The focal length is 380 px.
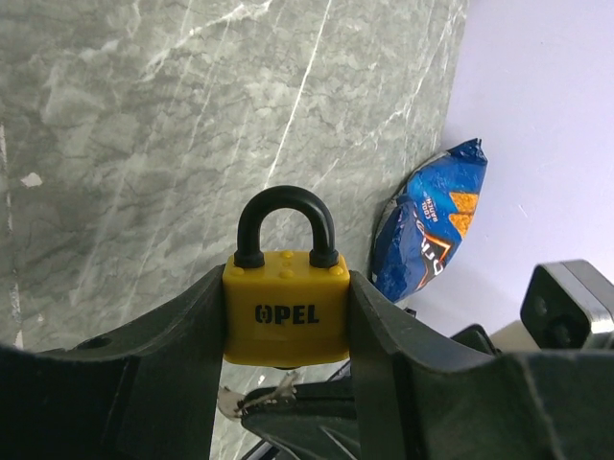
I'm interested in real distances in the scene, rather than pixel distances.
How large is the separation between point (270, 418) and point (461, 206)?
472 millimetres

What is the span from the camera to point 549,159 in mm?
576

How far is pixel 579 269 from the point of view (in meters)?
0.173

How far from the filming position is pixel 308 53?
0.275 metres

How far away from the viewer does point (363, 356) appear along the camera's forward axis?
0.100 m

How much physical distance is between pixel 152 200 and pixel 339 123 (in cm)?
19.3

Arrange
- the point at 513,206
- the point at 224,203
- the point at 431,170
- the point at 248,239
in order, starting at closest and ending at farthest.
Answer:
the point at 248,239
the point at 224,203
the point at 431,170
the point at 513,206

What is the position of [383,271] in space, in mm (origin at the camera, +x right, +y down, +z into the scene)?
(96, 49, 464)

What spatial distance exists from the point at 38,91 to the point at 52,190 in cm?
3.9

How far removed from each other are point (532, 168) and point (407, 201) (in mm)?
285

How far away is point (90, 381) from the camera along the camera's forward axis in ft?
0.161

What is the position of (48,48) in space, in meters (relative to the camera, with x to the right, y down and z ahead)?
(-0.099, -0.071, 0.142)

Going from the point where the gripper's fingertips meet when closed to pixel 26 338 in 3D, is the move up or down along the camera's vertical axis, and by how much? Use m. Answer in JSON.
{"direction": "down", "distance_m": 0.029}

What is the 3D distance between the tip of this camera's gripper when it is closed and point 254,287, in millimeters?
29

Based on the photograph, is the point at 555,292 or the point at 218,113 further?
the point at 218,113

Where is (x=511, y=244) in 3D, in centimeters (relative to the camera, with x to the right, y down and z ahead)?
(34.4, 2.1, 62.4)

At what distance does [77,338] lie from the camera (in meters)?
0.180

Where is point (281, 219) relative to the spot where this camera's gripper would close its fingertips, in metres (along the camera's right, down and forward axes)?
(-0.013, -0.028, 0.148)

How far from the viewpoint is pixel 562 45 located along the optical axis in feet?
1.793

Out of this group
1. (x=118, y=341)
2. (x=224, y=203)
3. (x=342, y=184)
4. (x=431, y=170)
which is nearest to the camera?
(x=118, y=341)

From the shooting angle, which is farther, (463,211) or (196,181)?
(463,211)

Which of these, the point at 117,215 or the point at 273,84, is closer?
the point at 117,215

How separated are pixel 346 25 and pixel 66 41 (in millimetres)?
227

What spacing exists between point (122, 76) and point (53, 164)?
0.163 ft

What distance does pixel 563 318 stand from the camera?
0.167 meters

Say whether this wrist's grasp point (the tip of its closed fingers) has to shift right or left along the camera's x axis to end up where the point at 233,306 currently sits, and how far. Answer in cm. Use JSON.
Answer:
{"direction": "left", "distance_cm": 1.8}

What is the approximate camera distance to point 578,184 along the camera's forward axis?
0.560 meters
